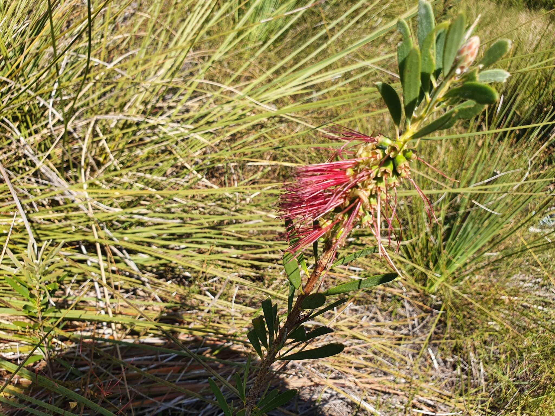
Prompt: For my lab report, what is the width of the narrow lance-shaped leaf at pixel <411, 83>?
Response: 0.9 centimeters

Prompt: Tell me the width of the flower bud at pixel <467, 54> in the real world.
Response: 0.9 centimeters

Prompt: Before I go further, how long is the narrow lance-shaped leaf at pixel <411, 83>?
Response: 3.8 centimeters

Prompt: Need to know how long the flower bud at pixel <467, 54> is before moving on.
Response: 2.1 centimeters

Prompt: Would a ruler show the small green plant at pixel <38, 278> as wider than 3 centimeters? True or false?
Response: true

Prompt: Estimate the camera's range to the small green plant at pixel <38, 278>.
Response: 53.5 centimeters

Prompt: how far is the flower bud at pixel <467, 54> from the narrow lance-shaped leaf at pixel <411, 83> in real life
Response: 3.0 centimeters

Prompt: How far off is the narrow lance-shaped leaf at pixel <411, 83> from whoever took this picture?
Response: 29.6 centimeters

